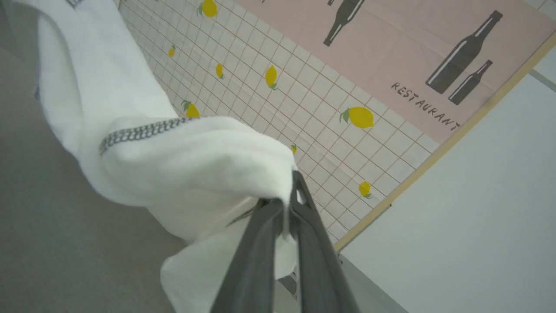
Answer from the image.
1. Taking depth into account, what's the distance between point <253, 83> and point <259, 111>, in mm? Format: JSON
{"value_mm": 88}
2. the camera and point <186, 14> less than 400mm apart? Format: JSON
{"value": false}
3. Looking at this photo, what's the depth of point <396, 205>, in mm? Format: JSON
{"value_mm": 730}
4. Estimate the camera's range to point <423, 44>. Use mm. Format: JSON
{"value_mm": 469}
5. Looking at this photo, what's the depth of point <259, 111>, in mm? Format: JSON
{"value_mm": 691}
